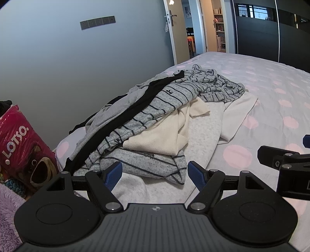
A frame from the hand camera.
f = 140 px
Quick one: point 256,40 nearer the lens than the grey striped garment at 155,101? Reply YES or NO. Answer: NO.
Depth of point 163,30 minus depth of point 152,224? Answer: 61.1 inches.
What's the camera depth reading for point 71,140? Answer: 18.2 inches.
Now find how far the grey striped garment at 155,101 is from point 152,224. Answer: 11.4 inches.
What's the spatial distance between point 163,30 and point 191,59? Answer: 36.0 inches.
